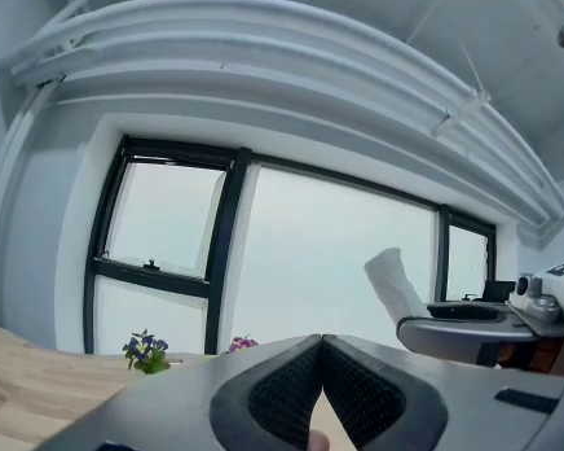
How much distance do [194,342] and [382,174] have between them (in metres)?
1.61

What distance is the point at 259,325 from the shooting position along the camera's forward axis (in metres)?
1.13

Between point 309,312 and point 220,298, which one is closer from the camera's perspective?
point 220,298

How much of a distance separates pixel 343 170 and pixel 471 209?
1.22 meters

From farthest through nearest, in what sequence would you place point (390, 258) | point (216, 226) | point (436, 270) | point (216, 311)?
1. point (436, 270)
2. point (216, 226)
3. point (216, 311)
4. point (390, 258)

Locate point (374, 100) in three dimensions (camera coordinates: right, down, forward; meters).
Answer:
(0.451, -0.662, 0.855)

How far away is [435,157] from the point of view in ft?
3.61

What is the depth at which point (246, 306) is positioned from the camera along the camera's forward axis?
114.8 cm

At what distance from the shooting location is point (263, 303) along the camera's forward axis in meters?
1.16

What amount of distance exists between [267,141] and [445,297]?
1761 millimetres

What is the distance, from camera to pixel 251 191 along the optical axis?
1.27 meters

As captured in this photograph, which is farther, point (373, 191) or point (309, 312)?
point (373, 191)

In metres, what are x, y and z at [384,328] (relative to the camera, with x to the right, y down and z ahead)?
(0.732, 0.750, 1.171)

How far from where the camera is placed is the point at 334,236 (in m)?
1.27

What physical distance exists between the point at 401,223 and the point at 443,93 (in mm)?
939

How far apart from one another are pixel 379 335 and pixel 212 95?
1.90 metres

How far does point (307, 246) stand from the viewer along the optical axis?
124.0cm

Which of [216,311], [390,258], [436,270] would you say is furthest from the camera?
[436,270]

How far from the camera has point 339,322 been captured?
1162mm

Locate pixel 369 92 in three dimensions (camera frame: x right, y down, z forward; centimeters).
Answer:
(40.8, -67.7, 82.1)

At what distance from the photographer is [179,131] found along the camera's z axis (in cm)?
114.2

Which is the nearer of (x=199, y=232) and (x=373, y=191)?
(x=199, y=232)

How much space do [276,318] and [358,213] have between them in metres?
0.91
